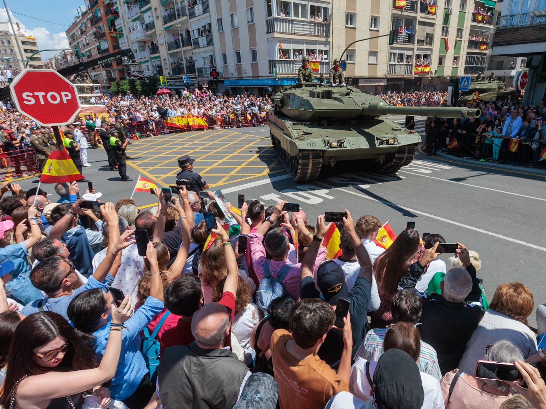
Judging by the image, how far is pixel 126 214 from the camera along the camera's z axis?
480 centimetres

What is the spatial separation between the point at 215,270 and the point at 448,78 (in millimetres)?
41829

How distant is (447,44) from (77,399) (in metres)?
42.3

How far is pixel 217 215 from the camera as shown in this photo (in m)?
4.77

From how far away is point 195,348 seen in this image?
206 cm

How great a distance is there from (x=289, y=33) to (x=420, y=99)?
13598 millimetres

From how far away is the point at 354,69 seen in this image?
29.7m

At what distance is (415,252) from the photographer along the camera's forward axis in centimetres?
314

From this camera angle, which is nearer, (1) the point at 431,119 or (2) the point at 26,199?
(2) the point at 26,199

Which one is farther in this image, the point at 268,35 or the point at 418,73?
the point at 418,73

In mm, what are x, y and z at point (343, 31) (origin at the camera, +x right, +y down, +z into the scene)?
(6100, -14801, 28199)

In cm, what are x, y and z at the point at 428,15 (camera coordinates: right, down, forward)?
(1537, -1876, 3232)

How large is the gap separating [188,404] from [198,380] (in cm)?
16

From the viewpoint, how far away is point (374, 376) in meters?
1.57

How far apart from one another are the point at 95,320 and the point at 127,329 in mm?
217

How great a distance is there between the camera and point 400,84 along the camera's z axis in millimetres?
34214

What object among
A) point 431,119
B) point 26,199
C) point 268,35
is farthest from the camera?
point 268,35

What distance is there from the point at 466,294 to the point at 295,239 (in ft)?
6.33

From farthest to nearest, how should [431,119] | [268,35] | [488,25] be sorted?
[488,25], [268,35], [431,119]

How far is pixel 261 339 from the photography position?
2499mm

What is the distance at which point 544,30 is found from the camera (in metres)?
13.2

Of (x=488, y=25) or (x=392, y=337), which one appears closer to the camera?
(x=392, y=337)

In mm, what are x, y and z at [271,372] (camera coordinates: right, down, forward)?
(-9, 1272, 2516)
